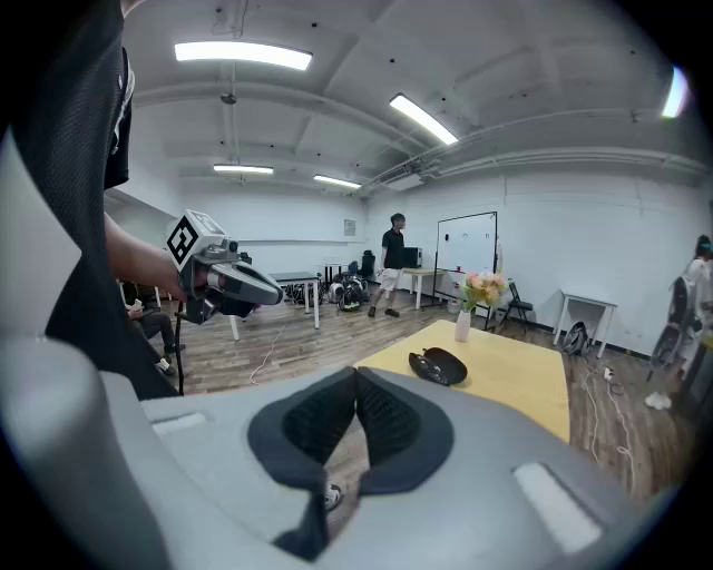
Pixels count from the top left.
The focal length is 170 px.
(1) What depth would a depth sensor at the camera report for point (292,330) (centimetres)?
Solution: Approx. 235 cm.
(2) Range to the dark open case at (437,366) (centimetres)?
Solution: Approx. 46 cm.
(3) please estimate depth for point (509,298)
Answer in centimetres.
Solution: Approx. 255 cm.
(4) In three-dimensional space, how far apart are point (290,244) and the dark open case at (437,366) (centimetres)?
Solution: Approx. 506 cm.
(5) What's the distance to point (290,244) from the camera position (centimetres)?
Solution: Approx. 473 cm.
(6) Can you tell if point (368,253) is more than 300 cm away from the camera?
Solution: Yes.
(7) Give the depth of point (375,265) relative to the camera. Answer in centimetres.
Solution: Approx. 588 cm.
